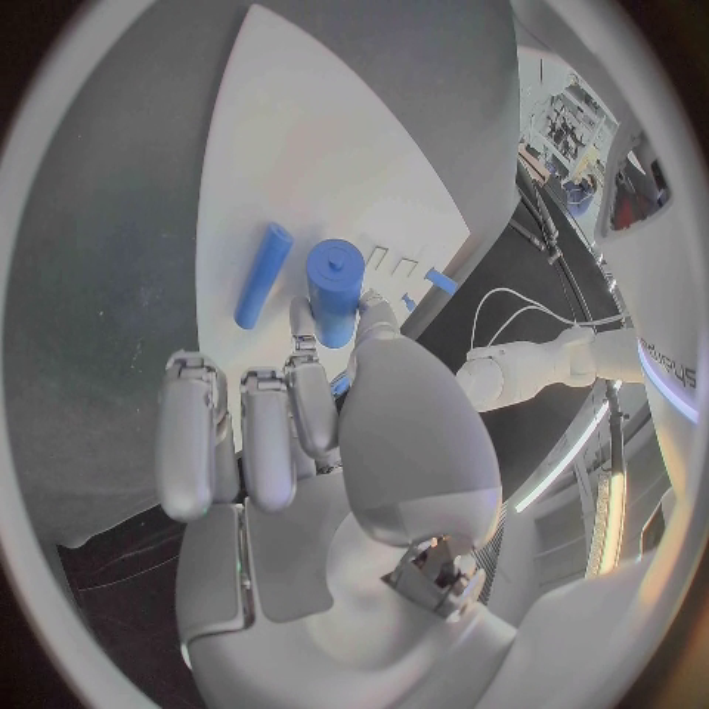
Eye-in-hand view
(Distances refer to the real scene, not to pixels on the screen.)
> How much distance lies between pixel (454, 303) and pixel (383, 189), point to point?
~737mm
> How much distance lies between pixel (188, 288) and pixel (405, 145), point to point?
~146mm
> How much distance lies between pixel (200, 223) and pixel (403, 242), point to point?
~175mm
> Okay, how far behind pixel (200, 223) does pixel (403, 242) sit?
~119mm
